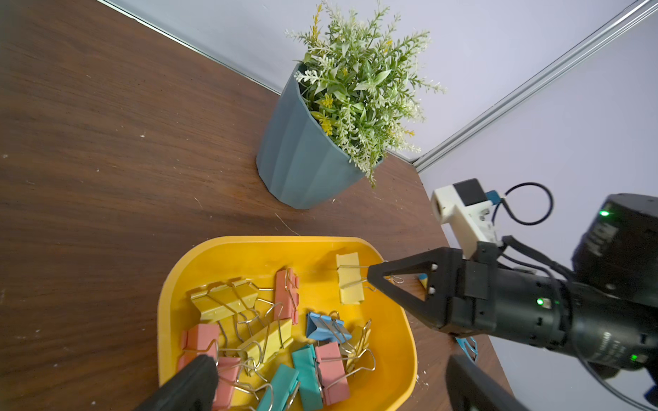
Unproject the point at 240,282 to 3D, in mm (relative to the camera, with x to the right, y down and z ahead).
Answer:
(-86, 70, 226)

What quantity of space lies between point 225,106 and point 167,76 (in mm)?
68

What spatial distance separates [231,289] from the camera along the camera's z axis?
0.216m

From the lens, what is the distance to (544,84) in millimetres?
587

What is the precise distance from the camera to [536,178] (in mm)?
582

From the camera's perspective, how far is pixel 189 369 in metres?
0.075

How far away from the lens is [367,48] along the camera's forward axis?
8.99 inches

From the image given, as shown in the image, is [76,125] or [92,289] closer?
[92,289]

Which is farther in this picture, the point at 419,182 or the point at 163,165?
the point at 419,182

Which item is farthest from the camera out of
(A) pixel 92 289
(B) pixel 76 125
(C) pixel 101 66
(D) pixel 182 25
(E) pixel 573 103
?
(E) pixel 573 103

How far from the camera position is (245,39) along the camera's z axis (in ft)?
1.262

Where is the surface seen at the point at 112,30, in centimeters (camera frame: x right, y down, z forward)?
(-24.3, -18.3, 28.0)

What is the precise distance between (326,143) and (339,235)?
17.3 centimetres

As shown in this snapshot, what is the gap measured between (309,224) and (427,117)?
1.555 ft

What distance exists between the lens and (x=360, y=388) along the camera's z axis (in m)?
0.247

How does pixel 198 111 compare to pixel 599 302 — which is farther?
pixel 198 111

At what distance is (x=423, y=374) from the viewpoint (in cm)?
35.2

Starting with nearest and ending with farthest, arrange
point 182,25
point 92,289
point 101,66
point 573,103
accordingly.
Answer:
point 92,289
point 101,66
point 182,25
point 573,103

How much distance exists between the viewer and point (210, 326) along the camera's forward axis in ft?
0.607

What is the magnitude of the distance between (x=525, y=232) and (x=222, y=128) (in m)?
0.696

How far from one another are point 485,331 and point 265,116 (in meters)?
0.372

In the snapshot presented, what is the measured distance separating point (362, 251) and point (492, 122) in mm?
594

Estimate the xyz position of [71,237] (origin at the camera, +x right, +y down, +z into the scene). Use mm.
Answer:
(-191, 22, 174)
